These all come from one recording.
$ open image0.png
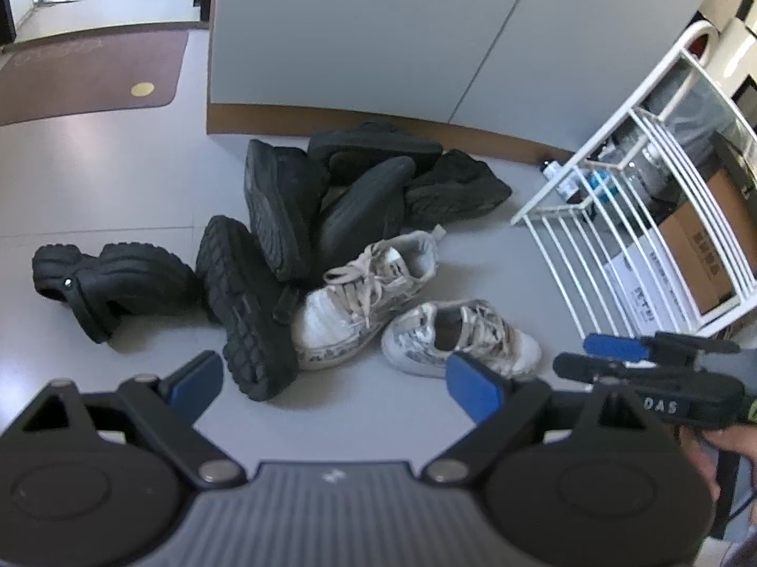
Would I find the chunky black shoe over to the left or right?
left
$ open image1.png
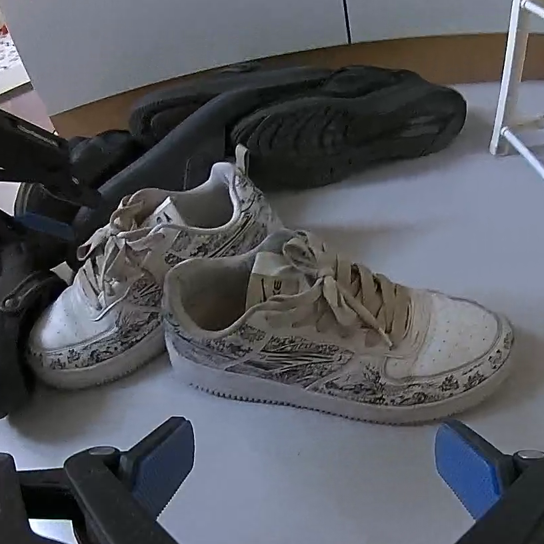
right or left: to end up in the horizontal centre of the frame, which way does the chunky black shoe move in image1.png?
left
